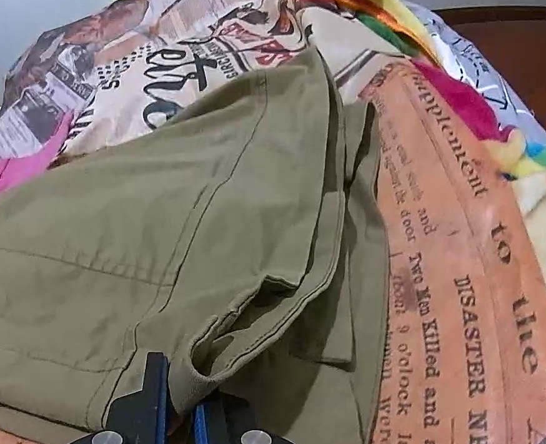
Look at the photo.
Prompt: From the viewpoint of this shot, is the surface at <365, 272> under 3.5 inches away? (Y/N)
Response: N

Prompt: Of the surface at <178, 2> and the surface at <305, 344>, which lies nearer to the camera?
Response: surface at <305, 344>

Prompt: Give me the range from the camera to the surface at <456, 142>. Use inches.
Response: 9.7

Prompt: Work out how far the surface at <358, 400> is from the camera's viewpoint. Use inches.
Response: 5.8

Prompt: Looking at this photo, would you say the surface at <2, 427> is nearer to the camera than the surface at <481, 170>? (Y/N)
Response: Y

